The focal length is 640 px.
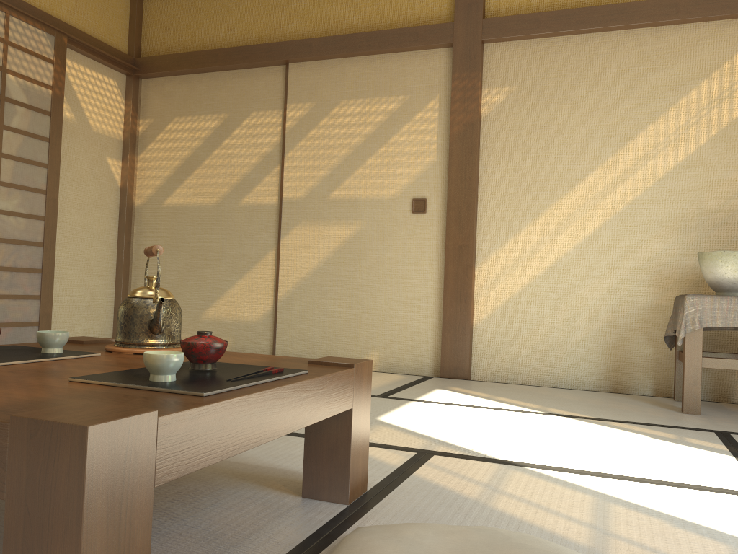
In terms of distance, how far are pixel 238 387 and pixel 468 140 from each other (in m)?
3.32

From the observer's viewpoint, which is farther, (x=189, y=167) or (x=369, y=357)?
(x=189, y=167)

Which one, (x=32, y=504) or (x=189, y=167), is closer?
(x=32, y=504)

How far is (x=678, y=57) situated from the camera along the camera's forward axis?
12.6 ft

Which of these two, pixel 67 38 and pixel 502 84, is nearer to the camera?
pixel 502 84

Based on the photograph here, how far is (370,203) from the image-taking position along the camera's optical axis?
450 centimetres

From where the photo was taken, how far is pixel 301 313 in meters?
4.66

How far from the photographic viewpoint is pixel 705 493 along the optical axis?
182cm

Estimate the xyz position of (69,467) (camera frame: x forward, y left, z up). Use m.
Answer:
(0.79, 0.37, -0.23)

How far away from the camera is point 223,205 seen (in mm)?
4961

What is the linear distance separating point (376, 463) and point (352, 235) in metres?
2.70

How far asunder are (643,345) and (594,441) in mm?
1622

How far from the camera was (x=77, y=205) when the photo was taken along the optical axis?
478 centimetres

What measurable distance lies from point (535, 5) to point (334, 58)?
1.43m

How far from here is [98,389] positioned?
43.9 inches

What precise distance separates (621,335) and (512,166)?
1257 millimetres

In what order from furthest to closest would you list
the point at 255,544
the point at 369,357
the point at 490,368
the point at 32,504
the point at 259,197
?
the point at 259,197, the point at 369,357, the point at 490,368, the point at 255,544, the point at 32,504

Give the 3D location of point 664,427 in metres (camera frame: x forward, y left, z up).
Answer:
(2.78, -1.29, -0.65)

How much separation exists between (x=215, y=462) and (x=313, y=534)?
45 cm

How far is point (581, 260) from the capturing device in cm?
398

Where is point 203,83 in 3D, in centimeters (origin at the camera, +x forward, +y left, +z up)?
(507, 131, 154)

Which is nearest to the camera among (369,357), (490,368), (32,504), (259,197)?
(32,504)

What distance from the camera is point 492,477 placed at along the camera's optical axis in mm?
1884
